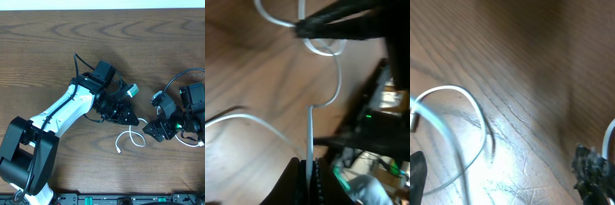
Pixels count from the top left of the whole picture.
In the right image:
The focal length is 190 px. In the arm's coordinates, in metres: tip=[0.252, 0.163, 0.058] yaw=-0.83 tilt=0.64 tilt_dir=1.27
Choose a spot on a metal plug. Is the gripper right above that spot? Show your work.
Metal plug: at (410, 121)
Spot straight below the gripper: (523, 151)
Offset right in the picture ≈ -0.130 m
Offset up in the picture ≈ 0.025 m
Picture right, in the arm's axes = (cos(yaw), sin(yaw)) = (cos(-0.83), sin(-0.83)) = (0.675, -0.738)
Picture up, in the arm's axes = (-sin(yaw), cos(yaw)) = (0.738, 0.675)
Move = offset right · picture right + offset up · picture up = -0.130 · (0.675, -0.738) + 0.025 · (0.738, 0.675) = (-0.069, 0.113) m
Target = tip + move = (0.252, 0.163) + (-0.069, 0.113) = (0.183, 0.276) m
Distance to move = √((-0.069)² + 0.113²) = 0.132 m
Lined up (within 0.02 m)? 0.132 ≥ 0.02, so no
